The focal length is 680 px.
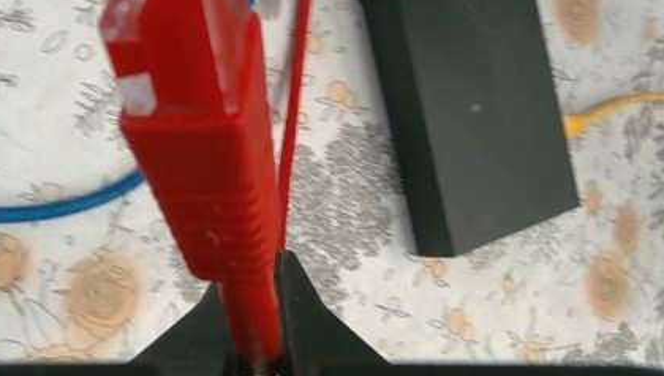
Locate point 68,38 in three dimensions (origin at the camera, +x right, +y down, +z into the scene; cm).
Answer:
(-10.0, -5.7, 24.9)

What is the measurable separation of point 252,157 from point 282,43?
0.247 m

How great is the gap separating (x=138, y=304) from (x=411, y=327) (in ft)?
0.459

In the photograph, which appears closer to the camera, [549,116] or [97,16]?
[97,16]

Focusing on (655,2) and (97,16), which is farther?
(655,2)

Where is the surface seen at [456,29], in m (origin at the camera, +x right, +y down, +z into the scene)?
(0.059, -0.077, 0.332)

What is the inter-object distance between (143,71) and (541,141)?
13.02 inches

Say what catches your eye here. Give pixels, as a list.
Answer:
- red cable [249,315]

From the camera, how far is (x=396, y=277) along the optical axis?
0.334 metres

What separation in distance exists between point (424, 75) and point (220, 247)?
256 mm

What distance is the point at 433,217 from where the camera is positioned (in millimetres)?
326

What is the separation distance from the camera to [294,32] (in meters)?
0.309

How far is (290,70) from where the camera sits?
1.002ft

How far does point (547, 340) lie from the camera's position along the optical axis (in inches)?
15.55

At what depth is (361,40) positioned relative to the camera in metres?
0.331

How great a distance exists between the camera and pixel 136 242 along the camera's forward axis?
260mm

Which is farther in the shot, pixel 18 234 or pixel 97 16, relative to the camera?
pixel 97 16

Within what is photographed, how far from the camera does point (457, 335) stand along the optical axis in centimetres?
35.5
